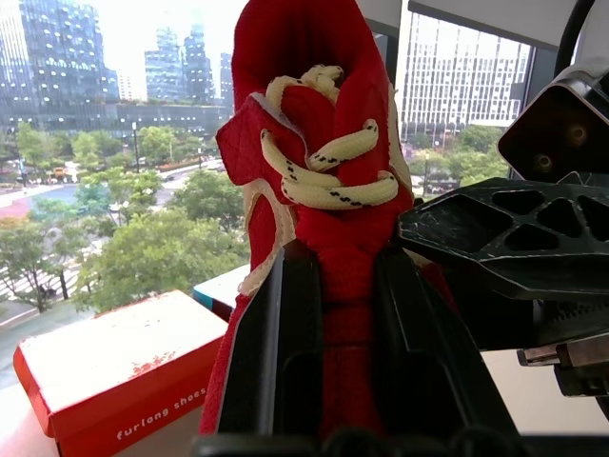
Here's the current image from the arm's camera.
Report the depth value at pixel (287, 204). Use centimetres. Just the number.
9.4

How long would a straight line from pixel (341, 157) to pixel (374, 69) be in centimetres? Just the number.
2.9

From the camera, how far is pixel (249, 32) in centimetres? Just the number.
10.6

